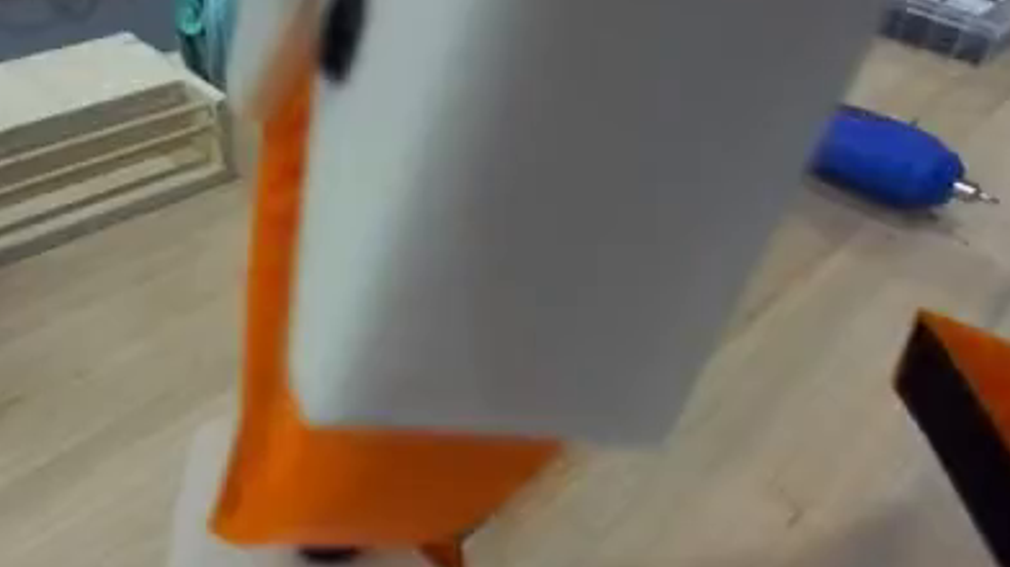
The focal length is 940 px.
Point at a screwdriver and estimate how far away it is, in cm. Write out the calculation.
Location: (882, 158)
Opposite edges: (894, 204), (924, 133)
Size in pixels = sqrt((924 - 894)^2 + (204 - 133)^2) = 77 px
True size ≈ 4.3 cm
Distance = focal length * true size / size in pixels = 940 * 4.3 / 77 = 52.5 cm
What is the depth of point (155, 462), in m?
0.373
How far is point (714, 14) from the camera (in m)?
0.074
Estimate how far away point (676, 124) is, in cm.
7.8
